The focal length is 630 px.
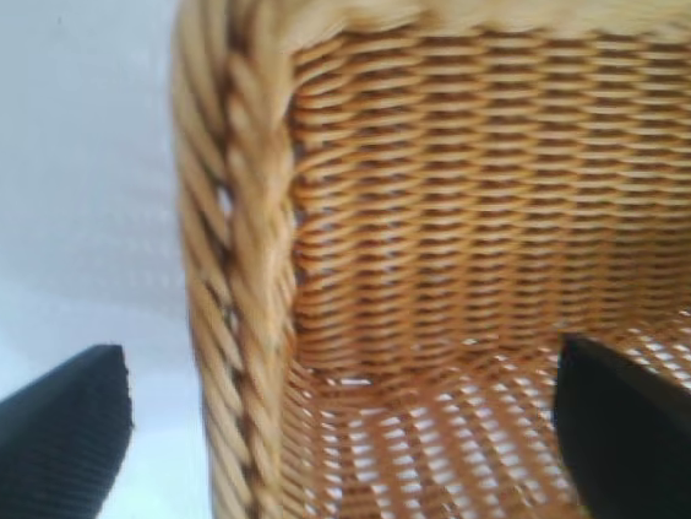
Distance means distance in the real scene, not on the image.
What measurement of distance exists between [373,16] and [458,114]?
0.148ft

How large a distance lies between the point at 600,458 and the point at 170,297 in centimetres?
14.8

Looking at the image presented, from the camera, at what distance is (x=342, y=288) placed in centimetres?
21.4

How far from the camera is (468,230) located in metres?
0.221

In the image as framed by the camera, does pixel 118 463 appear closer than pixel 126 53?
Yes

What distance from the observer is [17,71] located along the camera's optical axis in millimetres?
170

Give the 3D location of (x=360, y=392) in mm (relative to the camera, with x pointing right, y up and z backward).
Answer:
(6, -49, -234)

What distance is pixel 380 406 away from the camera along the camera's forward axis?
23.3cm

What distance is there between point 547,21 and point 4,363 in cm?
20.1

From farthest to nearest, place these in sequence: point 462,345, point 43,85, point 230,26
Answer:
1. point 462,345
2. point 43,85
3. point 230,26

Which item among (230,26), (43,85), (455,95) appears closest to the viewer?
(230,26)

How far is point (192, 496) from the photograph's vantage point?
0.820 ft

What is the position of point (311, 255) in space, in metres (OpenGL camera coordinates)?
(-0.011, 0.001, -0.204)

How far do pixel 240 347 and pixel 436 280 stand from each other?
0.363 ft

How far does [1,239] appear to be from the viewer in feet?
0.615

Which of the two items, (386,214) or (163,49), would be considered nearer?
(163,49)

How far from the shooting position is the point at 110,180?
7.51 inches

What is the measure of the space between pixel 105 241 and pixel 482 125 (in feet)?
0.411

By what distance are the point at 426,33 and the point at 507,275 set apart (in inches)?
3.74

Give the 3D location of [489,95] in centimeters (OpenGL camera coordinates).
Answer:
(4.6, 5.3, -20.3)

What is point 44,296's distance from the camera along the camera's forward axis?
0.199 m

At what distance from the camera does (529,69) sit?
8.04 inches
